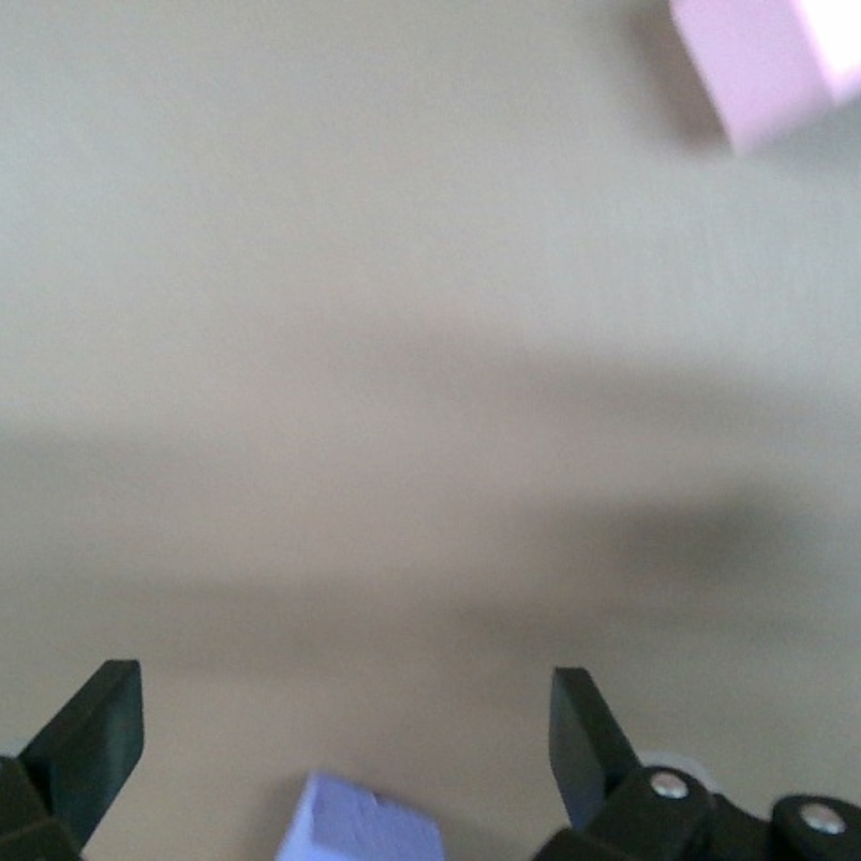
Question: With x increasing rightward in the image, would sorting the list [the purple block at column 343, row 824, the pink block at column 777, row 61] by ascending x leave it unchanged?
1) no 2) yes
Answer: 2

Question: Which side of the photo, bottom or top, should a crop start from so that the purple block at column 343, row 824 disappears before the pink block at column 777, row 61?
1) top 2) bottom
Answer: 2

Question: Suppose someone mistakenly exchanged the positions of the pink block at column 777, row 61 and the purple block at column 343, row 824. Would the purple block at column 343, row 824 end up on the left or right of the pink block at column 777, row 61 from this camera's view?
1) left 2) right
Answer: 2

